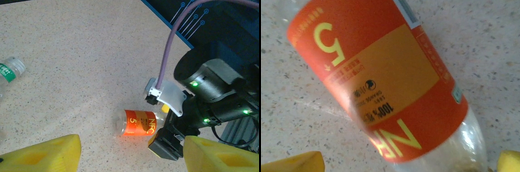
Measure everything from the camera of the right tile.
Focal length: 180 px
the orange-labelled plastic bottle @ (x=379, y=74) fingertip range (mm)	51
